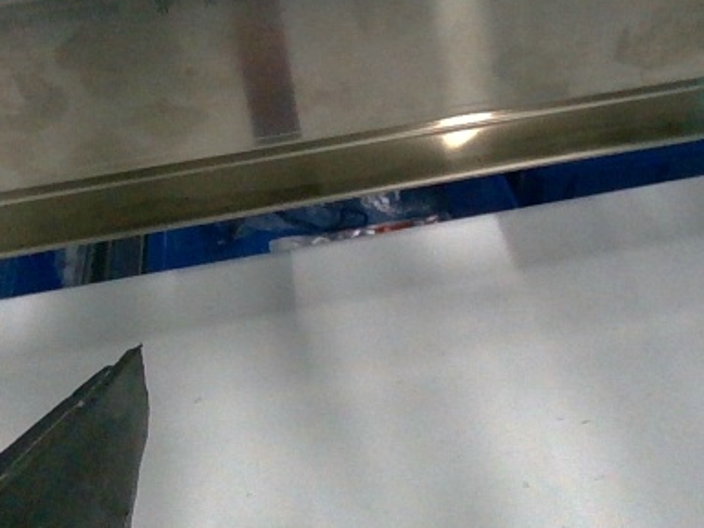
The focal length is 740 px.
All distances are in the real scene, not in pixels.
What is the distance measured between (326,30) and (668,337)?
21.1 cm

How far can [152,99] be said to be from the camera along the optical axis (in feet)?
0.768

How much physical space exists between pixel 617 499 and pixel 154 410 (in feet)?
0.639

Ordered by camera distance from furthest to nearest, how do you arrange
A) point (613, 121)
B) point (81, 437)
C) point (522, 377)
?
1. point (522, 377)
2. point (613, 121)
3. point (81, 437)

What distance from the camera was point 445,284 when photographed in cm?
35.5

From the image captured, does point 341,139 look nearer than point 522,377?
Yes

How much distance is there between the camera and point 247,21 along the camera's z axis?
0.220m

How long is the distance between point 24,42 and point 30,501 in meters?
0.175

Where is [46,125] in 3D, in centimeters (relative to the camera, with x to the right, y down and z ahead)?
(-9.7, -4.4, 23.5)

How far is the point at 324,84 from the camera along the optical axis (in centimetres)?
24.2

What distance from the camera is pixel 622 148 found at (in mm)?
288

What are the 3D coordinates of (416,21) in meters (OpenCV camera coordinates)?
(0.020, -0.077, 0.229)

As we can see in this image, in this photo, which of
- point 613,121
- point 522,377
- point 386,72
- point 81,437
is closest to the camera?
point 81,437

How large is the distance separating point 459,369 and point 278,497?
0.094 meters

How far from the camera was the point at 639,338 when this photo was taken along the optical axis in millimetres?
331

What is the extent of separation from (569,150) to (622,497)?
0.138 m

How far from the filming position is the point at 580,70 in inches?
9.91

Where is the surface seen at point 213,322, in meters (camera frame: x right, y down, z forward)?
(-0.065, 0.027, 0.351)

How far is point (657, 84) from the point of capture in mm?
262

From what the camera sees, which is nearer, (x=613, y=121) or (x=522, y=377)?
(x=613, y=121)

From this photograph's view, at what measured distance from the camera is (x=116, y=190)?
26.4 cm

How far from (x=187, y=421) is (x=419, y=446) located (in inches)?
3.92
